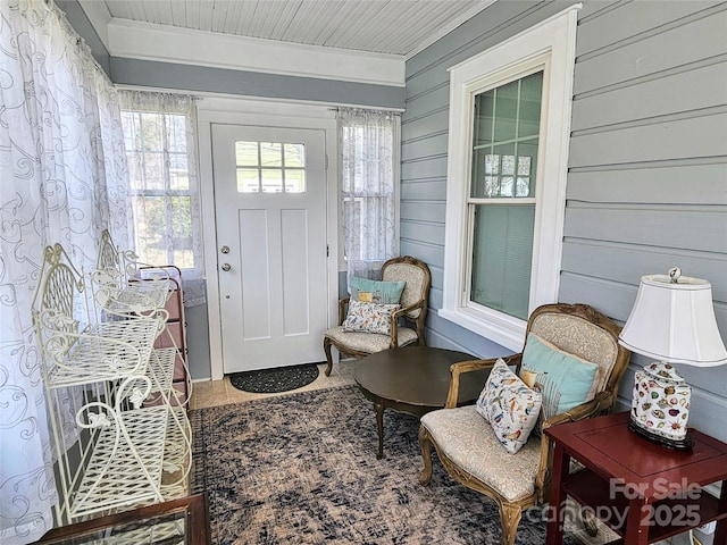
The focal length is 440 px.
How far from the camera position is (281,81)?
346cm

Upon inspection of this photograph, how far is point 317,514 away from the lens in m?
2.06

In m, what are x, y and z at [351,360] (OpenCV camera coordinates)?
(-0.11, 0.83, 4.11)

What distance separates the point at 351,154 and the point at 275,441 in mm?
2342

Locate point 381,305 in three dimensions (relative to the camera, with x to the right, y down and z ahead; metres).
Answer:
(0.14, 0.27, 3.53)

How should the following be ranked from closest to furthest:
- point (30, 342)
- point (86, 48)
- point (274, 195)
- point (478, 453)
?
point (30, 342), point (478, 453), point (86, 48), point (274, 195)

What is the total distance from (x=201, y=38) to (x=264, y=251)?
65.2 inches

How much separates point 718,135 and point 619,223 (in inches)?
19.1

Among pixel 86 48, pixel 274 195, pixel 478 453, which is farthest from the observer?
pixel 274 195

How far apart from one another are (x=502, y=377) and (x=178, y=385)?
2196 mm

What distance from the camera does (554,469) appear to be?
5.37ft

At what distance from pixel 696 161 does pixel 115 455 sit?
254 centimetres

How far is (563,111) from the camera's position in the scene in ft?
7.07

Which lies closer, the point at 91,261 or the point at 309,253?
the point at 91,261

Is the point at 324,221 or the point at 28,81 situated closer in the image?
the point at 28,81

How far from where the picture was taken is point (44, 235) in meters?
1.44

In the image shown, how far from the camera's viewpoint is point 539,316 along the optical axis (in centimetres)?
226

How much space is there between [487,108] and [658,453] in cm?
220

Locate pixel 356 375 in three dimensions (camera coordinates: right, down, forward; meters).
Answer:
(-0.04, 0.62, 2.61)

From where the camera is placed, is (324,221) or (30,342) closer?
(30,342)

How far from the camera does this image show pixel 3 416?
3.82 ft

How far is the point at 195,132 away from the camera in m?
3.33

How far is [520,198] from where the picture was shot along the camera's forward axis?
2.59m
